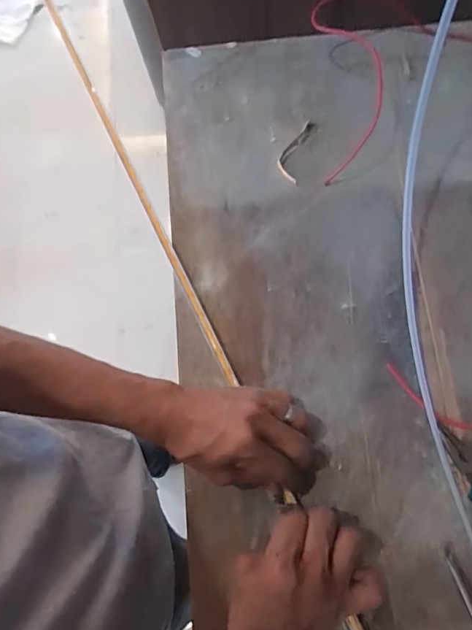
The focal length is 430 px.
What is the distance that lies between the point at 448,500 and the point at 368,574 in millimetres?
109

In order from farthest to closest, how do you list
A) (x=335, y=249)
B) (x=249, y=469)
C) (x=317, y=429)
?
1. (x=335, y=249)
2. (x=317, y=429)
3. (x=249, y=469)

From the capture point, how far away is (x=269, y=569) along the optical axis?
0.312 m

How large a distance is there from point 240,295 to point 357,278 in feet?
0.411

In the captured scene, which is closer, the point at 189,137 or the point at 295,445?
the point at 295,445

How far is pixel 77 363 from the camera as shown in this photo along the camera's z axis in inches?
14.40

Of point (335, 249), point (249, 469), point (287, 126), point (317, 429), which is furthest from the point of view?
point (287, 126)

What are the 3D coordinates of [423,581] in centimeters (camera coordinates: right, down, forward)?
(17.0, 24.1, 35.8)

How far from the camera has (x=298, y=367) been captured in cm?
42.8

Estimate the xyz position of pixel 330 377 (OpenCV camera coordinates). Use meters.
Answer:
(0.096, 0.065, 0.421)

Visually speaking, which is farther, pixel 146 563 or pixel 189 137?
pixel 189 137

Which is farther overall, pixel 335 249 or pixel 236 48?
pixel 236 48

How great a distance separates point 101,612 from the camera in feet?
1.042

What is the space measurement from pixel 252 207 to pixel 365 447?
28.0cm

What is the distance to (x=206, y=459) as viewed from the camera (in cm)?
34.6

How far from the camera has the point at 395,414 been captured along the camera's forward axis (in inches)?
16.00

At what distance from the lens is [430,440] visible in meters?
0.396

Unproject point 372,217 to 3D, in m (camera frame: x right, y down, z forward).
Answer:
(0.150, -0.104, 0.466)

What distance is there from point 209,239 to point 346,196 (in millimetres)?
159

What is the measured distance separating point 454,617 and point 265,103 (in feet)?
1.847

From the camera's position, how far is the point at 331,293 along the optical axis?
44.7 centimetres

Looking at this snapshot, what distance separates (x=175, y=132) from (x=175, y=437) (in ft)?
1.142

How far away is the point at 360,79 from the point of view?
1.707 feet
